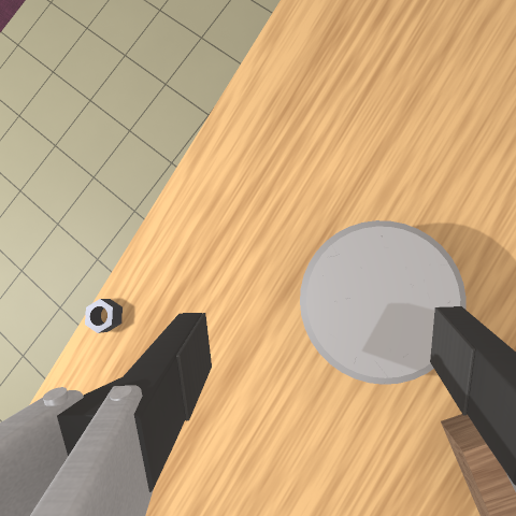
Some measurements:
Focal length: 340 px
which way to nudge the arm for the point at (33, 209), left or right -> left
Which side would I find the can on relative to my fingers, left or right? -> right
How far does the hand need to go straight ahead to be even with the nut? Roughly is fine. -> 0.10 m
